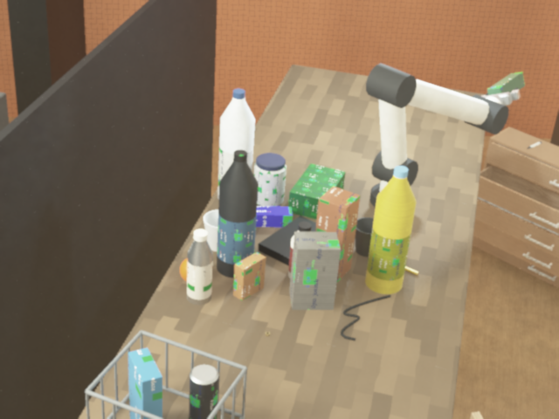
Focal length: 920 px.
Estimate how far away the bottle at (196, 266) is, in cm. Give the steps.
Real size ≈ 5.4 cm
Endpoints: (187, 266), (211, 267)
Size in the image = √((211 - 187)² + (267 - 266)²) = 24 px
Distance = focal length × real size / size in the image = 920 × 5.4 / 24 = 207.0 cm
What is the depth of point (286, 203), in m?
2.46
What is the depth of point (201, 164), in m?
3.41
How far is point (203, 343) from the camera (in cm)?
195.9
